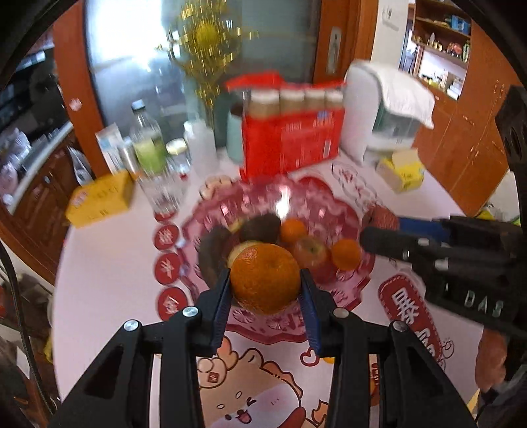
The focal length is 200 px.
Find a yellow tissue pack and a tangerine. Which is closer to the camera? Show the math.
Yellow tissue pack: pixel (107, 197), depth ~ 34.9 cm
Tangerine: pixel (264, 272), depth ~ 9.2 cm
Compare the depths: 9.2 < 34.9
Answer: tangerine
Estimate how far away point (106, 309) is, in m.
0.25
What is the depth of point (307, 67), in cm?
44.0
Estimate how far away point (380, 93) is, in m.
0.32
